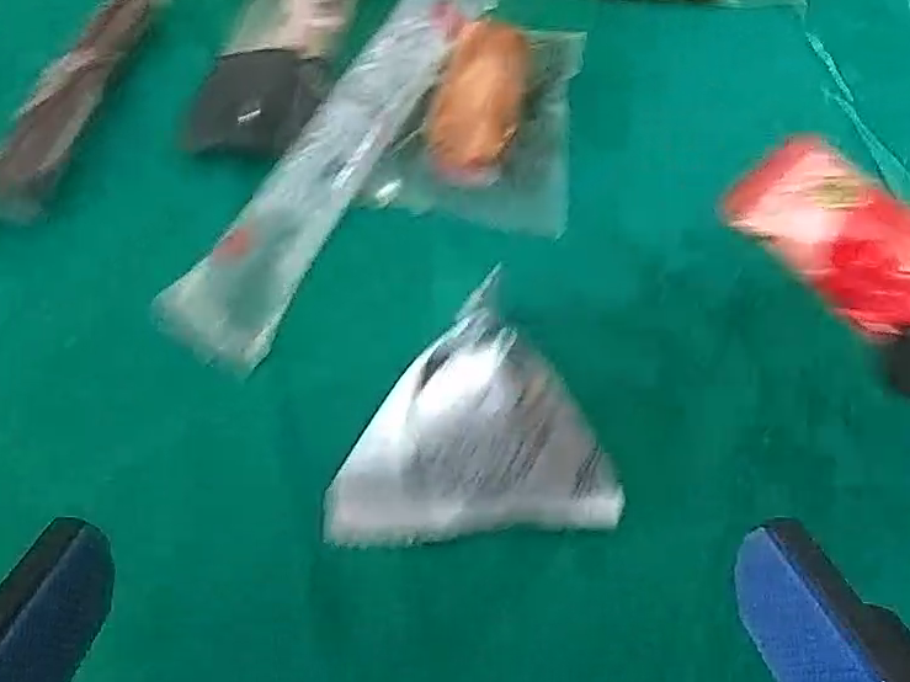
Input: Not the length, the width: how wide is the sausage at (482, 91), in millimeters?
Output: 25 millimeters
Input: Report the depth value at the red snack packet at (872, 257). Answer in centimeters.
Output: 15.4 centimeters
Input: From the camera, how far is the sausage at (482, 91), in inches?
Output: 8.1 inches
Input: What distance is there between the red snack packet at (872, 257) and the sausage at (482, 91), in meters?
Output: 0.114 meters
